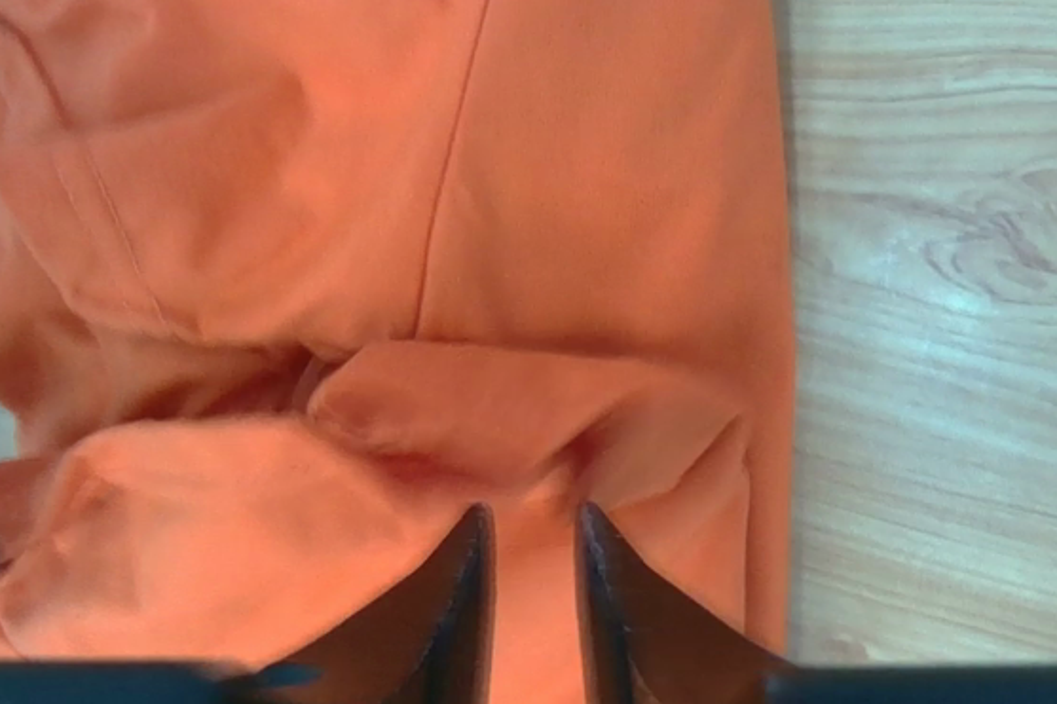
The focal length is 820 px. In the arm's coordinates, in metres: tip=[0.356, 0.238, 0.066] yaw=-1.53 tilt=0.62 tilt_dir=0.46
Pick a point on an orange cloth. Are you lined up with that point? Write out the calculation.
Orange cloth: at (352, 283)
Going straight down, the gripper lands at: (567, 472)
Gap right in the image ≈ -0.049 m
Gap up in the image ≈ 0.036 m
Image right, in the arm's axes = (cos(yaw), sin(yaw)) = (cos(-1.53), sin(-1.53)) = (0.041, -0.999)
Image up, in the arm's axes = (-sin(yaw), cos(yaw)) = (0.999, 0.041)
Move = gap right * image right + gap up * image up = -0.049 * (0.041, -0.999) + 0.036 * (0.999, 0.041) = (0.034, 0.050) m
New position = tip + move = (0.356, 0.238) + (0.034, 0.050) = (0.390, 0.288) m
Length of the move = sqrt(0.034^2 + 0.050^2) = 0.060 m
Lined up (within 0.02 m)? 0.060 >= 0.02, so no
